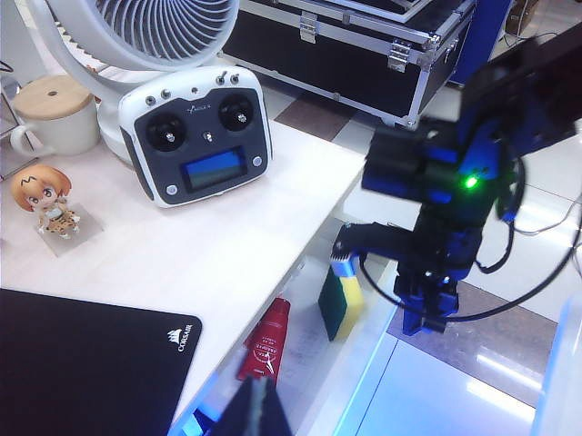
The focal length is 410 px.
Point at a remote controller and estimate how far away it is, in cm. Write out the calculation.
Location: (201, 135)
Edges: (129, 153), (266, 113)
Size in the image = sqrt((266 - 129)**2 + (153 - 113)**2) = 143 px
Physical size ~ 17.5 cm
Depth = focal length * physical size / size in the image = 410 * 17.5 / 143 = 50.2 cm
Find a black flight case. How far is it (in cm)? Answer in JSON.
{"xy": [363, 46], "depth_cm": 167.4}
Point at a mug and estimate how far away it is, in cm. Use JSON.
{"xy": [54, 113], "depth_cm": 55.5}
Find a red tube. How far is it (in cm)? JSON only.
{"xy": [265, 341], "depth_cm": 57.6}
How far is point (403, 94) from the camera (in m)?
1.717
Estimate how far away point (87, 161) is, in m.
0.613
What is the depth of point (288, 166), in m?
0.612
